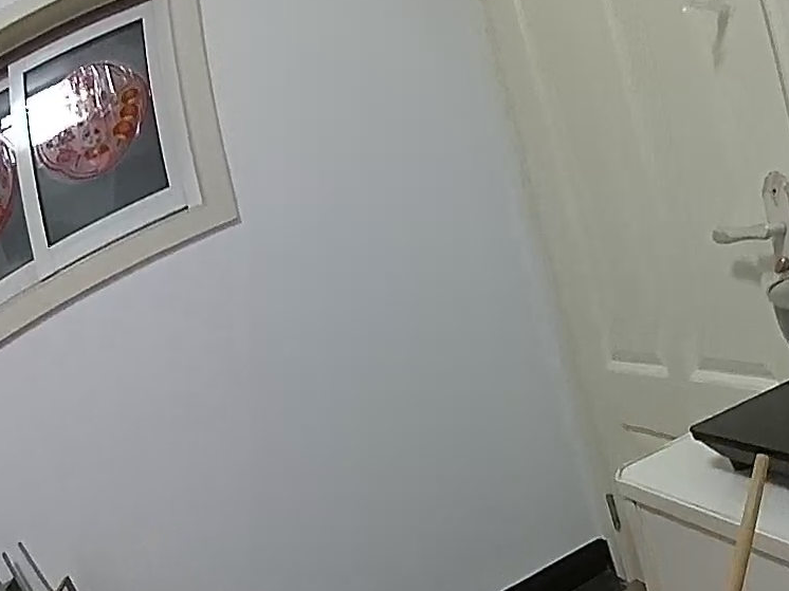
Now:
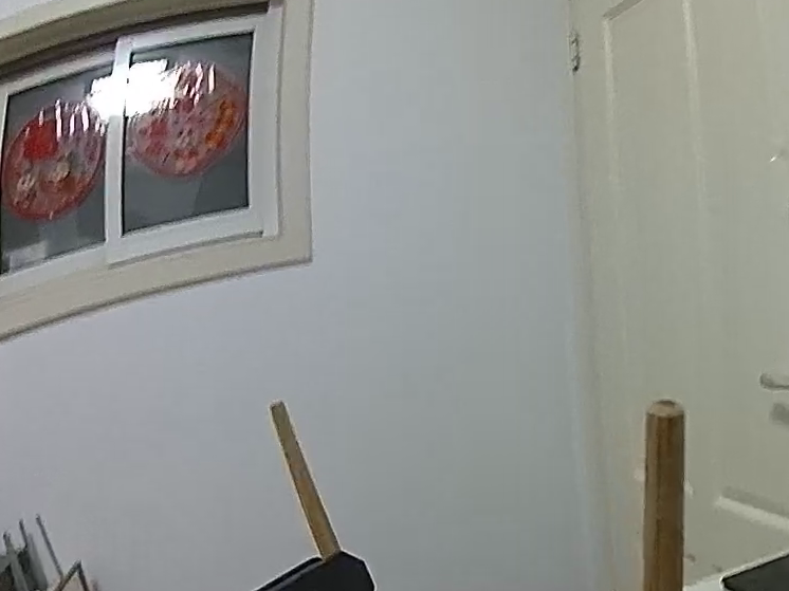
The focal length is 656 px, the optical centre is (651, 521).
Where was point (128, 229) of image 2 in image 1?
[54, 241]
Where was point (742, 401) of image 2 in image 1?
[701, 265]
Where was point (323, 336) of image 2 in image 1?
[265, 292]
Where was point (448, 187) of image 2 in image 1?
[366, 119]
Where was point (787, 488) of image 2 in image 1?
[762, 346]
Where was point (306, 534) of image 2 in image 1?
[284, 500]
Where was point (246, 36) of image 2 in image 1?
[135, 25]
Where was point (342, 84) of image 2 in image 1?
[239, 45]
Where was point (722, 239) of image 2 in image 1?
[651, 106]
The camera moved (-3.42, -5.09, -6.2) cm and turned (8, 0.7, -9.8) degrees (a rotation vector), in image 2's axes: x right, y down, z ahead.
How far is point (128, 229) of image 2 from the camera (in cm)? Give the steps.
In image 1: (54, 241)
Lens distortion: too large to triangulate
Depth by eye ≈ 107.1 cm
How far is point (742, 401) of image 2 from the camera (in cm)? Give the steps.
In image 1: (701, 265)
Lens distortion: too large to triangulate
Depth by eye ≈ 122.9 cm
